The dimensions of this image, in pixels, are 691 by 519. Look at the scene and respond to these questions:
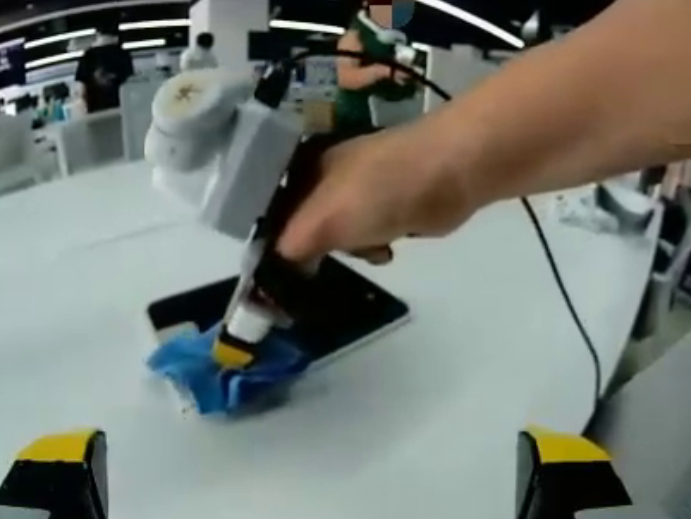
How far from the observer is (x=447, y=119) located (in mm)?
152

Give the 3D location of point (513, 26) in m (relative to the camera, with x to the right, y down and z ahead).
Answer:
(2.814, -3.731, 4.561)

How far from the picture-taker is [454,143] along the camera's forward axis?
0.150 metres

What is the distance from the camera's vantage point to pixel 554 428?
23.7cm

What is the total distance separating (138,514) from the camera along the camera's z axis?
0.506 ft

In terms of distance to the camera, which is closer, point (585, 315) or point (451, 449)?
point (451, 449)

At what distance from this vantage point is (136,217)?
55.9 centimetres

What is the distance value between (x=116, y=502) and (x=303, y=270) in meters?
0.191

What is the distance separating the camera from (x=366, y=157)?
0.166 meters

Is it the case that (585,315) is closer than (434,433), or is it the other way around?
(434,433)

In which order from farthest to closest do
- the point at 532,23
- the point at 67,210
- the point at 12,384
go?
1. the point at 532,23
2. the point at 67,210
3. the point at 12,384

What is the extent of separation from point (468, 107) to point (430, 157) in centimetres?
3.0

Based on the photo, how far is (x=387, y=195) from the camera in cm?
16.5

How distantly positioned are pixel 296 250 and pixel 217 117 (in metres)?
0.074

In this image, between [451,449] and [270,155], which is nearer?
[270,155]

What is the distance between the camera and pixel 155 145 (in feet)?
0.479

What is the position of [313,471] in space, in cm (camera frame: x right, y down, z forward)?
(-1.7, 13.6, 20.5)

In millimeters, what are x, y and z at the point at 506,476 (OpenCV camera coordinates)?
(116, 146, 202)

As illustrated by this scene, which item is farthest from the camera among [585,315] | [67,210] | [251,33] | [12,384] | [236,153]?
[251,33]

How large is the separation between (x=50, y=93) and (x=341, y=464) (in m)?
6.414

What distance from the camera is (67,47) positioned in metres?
3.677

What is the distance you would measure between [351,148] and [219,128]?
0.211 ft

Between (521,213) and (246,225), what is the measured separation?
67.4cm
